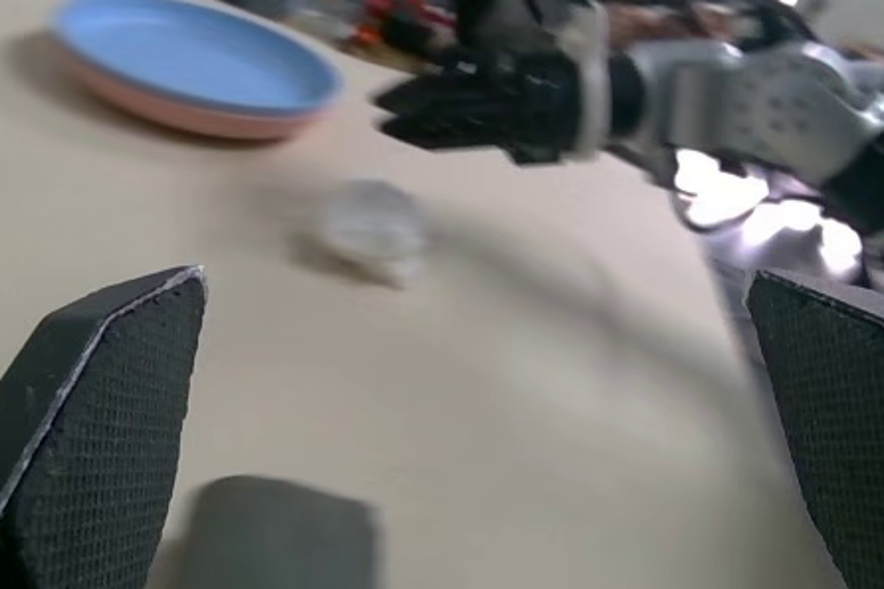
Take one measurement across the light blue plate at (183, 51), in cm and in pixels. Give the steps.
Real span ≈ 18.8 cm
Edge pixels: (56, 20), (337, 90)
Span in pixels = sqrt((337 - 56)^2 + (90 - 20)^2) = 290 px
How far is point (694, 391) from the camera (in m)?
0.414
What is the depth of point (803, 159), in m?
0.393
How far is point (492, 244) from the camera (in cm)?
48.6
